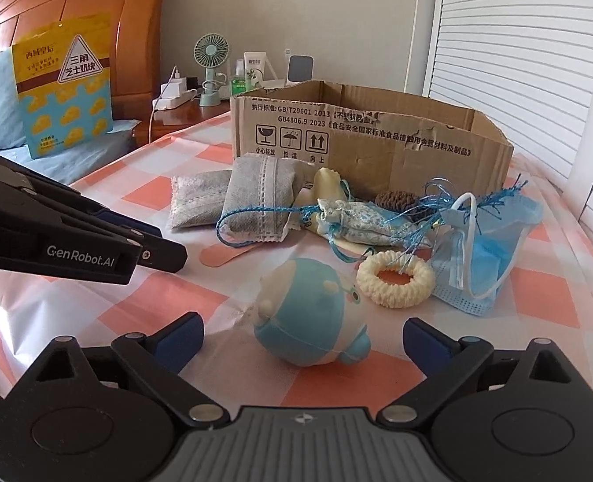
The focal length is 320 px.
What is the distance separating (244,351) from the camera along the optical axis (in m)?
0.15

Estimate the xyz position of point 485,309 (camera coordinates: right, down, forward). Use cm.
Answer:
(11.2, 4.1, 16.9)

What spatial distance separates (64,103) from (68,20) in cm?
20.3

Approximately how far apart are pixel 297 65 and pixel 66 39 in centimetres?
59.2

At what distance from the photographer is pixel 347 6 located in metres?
0.85

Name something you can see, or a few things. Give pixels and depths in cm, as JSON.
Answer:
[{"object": "blue plush toy", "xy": [311, 314], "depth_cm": 12.1}]

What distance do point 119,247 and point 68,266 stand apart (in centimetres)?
2.5

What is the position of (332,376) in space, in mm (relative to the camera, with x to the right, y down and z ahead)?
(16, 61, 139)

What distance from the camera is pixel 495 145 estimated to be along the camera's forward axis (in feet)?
0.71

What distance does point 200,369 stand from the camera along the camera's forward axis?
137 mm

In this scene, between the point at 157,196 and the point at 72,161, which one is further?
the point at 72,161

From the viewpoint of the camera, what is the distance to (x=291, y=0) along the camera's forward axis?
2.748 feet

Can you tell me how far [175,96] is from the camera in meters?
0.80

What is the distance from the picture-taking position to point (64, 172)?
530 millimetres

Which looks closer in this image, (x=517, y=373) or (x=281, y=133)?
(x=517, y=373)

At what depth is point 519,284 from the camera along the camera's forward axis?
195mm

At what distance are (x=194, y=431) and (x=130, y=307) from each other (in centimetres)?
13.9
